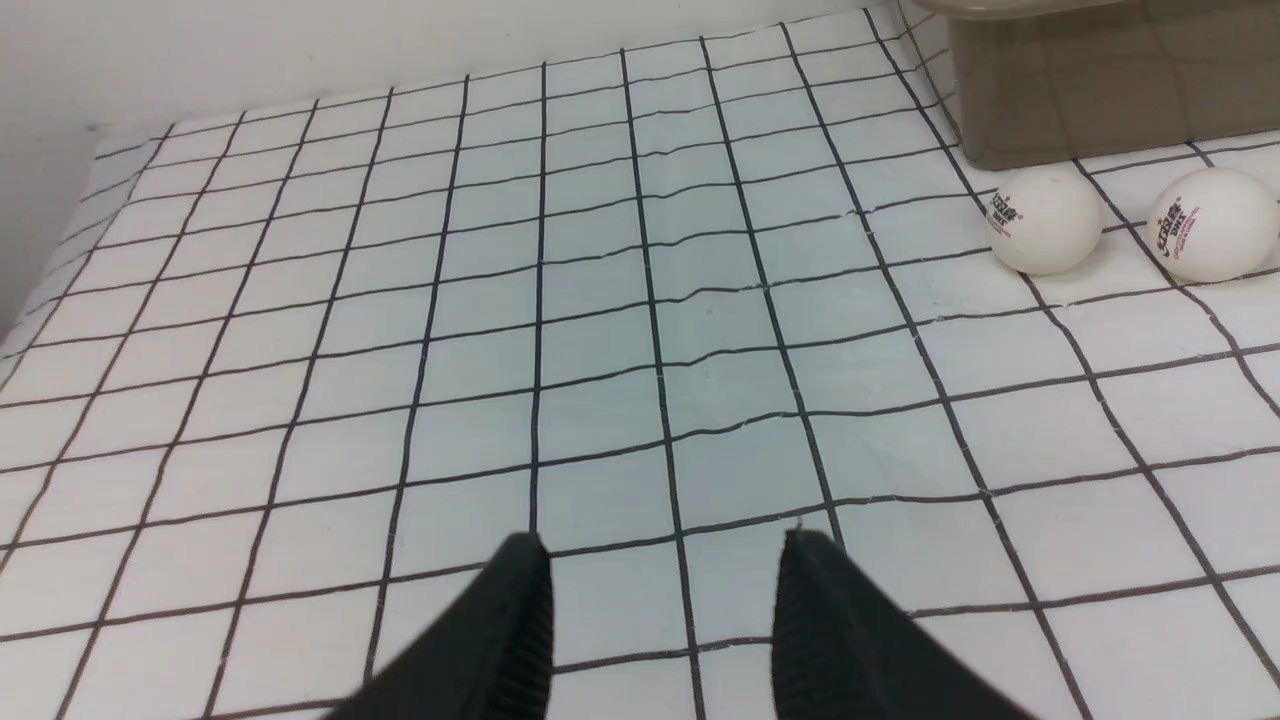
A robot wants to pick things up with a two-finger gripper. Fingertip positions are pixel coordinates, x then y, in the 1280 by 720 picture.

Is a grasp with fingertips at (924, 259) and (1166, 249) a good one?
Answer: No

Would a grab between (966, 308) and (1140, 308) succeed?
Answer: No

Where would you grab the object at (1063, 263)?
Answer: [[962, 249], [1120, 249]]

